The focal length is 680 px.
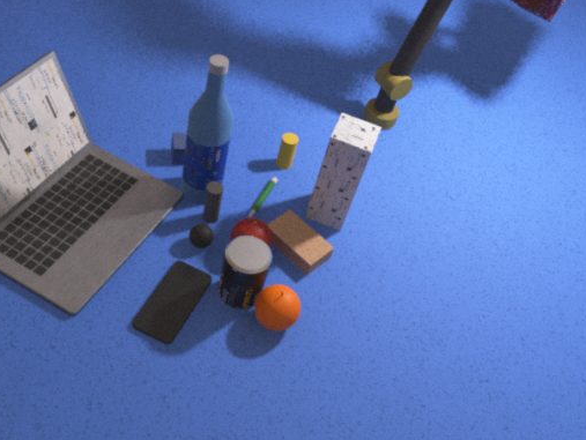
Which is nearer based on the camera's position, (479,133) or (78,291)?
(78,291)

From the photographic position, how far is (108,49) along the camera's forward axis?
1485 millimetres

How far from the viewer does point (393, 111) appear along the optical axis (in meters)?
1.480

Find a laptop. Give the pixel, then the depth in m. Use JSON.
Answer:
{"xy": [39, 188], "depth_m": 1.179}

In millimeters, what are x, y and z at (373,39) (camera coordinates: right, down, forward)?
(205, -456, 1710)

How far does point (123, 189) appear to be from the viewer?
1.217 m

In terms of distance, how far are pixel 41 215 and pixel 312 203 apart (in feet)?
1.571

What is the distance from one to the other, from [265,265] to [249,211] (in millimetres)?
229

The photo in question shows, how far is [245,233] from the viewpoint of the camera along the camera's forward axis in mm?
1144

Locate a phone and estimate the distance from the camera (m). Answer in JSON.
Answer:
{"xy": [172, 303], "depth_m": 1.090}

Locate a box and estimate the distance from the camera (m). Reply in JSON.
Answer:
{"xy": [299, 241], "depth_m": 1.197}

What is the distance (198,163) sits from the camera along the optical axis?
3.826ft

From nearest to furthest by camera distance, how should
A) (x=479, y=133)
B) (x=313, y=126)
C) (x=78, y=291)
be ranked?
(x=78, y=291) → (x=313, y=126) → (x=479, y=133)

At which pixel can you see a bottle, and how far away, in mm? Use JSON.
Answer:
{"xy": [207, 134], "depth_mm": 1113}

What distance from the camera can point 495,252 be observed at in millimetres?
1316

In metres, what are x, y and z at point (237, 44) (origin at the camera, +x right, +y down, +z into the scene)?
(-0.131, -0.416, 1.588)

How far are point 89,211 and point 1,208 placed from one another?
14.3 cm

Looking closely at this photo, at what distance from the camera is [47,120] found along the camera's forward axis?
1.170 m

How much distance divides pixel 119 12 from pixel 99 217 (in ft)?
2.122

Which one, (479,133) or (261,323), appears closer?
(261,323)

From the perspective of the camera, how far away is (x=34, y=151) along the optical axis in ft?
3.787
